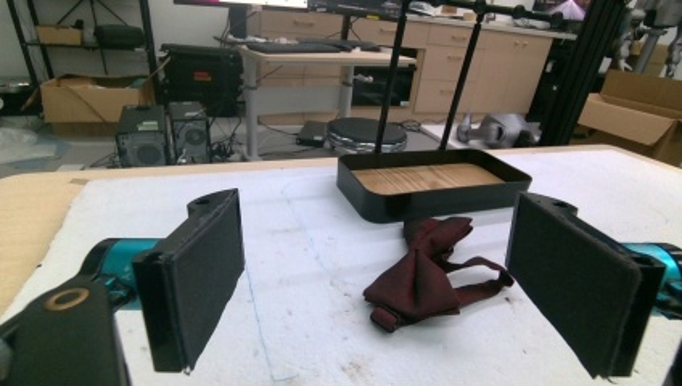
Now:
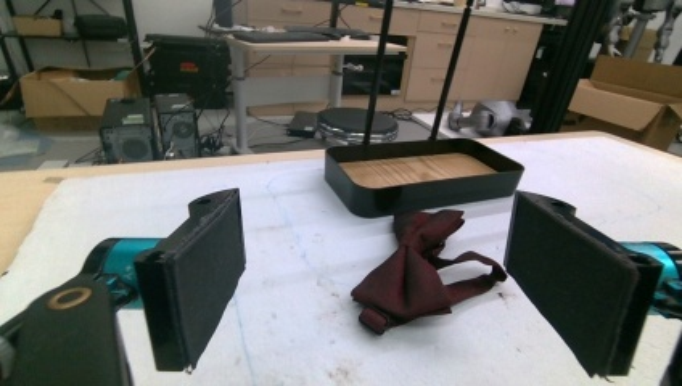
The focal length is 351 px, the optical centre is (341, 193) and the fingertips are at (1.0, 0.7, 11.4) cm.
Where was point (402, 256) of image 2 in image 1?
[412, 259]
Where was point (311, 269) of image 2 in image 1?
[324, 270]
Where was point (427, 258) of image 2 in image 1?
[436, 262]
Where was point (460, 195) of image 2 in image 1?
[469, 203]
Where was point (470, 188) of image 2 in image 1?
[478, 197]
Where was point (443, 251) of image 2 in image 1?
[452, 256]
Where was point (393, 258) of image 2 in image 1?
[403, 261]
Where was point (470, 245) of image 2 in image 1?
[478, 251]
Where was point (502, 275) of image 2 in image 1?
[509, 280]
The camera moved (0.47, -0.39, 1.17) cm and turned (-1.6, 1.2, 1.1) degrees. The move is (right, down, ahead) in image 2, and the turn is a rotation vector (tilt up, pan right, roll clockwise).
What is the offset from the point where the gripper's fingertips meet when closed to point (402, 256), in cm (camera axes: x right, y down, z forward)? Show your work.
Same point in image 1: (412, 259)
Lens distortion: small
With the camera's turn undone = (412, 259) rotated by (1.6, -1.2, -1.1) degrees = (405, 247)
Shift in y = 247 - 256 = -9 px, too small to triangulate
Depth ≈ 23.4 cm
Right of the camera = (x - centre x) · depth / focal length = (402 - 341) · 23.4 / 351 = 4.1 cm
Down from the camera = (y - centre y) · depth / focal length = (256 - 193) · 23.4 / 351 = 4.2 cm
From the fingertips = (right, down, depth) - fingertips = (4.1, 4.2, 23.4) - (1.0, 0.7, 11.4) = (3.1, 3.5, 12.0) cm
Between the fingers? no
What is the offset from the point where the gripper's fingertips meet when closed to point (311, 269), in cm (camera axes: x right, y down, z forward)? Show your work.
Same point in image 1: (324, 270)
Lens distortion: small
With the camera's turn undone = (324, 270) rotated by (1.6, -1.2, -1.1) degrees = (318, 260)
Shift in y = 260 - 269 = -9 px, too small to triangulate
Depth ≈ 24.5 cm
Right of the camera = (x - centre x) · depth / focal length = (311 - 341) · 24.5 / 351 = -2.1 cm
Down from the camera = (y - centre y) · depth / focal length = (269 - 193) · 24.5 / 351 = 5.3 cm
From the fingertips = (right, down, depth) - fingertips = (-2.1, 5.3, 24.5) - (1.0, 0.7, 11.4) = (-3.1, 4.6, 13.1) cm
Between the fingers? no
